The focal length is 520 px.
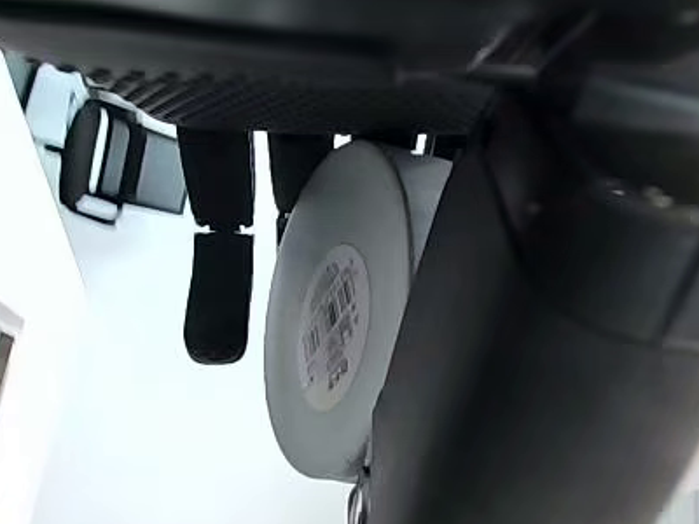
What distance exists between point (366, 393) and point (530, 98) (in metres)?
0.053

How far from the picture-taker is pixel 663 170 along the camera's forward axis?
0.048m

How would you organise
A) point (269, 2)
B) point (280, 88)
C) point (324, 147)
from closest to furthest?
point (269, 2) → point (280, 88) → point (324, 147)

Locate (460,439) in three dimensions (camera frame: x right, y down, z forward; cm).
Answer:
(1.2, 1.9, 5.6)

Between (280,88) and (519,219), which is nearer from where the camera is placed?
(519,219)

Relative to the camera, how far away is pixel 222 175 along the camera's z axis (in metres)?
0.142

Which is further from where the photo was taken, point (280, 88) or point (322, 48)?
point (280, 88)

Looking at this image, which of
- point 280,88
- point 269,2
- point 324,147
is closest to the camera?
point 269,2

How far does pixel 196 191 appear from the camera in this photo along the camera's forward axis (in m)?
0.144

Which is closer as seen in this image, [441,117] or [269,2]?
[269,2]

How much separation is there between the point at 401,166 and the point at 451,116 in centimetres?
1.2

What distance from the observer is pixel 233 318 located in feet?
0.496

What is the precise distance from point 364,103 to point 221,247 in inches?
3.46

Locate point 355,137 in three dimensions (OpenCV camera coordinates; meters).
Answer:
(0.001, -0.025, 0.106)

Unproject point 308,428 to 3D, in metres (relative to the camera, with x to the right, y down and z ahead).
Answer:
(-0.008, 0.033, 0.102)

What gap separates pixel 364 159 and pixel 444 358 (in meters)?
0.052

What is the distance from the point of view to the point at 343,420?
0.300 feet

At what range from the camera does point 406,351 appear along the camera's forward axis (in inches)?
2.60

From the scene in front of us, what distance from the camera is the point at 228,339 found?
0.150 m

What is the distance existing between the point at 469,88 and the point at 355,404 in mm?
53

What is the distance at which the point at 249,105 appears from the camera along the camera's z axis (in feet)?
0.279

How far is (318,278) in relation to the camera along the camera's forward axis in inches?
4.25

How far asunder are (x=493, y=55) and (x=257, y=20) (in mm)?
22
